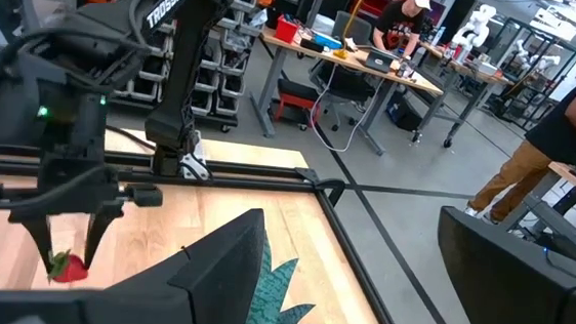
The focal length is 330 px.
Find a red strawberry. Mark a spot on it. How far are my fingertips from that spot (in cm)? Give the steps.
Where the fingertips would meet: pixel (350, 221), depth ≈ 10.9 cm
Red strawberry: pixel (69, 271), depth ≈ 37.5 cm
Ahead = object depth - fingertip depth = 37.5 - 10.9 = 26.6 cm
Right of the fingertips ≈ -29.4 cm
Down from the fingertips ≈ 10.3 cm
Straight-line distance = √(ahead² + right² + down²) = √(26.6² + (-29.4)² + 10.3²) = 41.0 cm
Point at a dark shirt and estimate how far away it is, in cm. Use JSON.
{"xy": [554, 136], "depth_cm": 231.5}
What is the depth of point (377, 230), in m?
2.360
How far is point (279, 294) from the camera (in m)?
0.354
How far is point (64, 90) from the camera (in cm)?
30.8
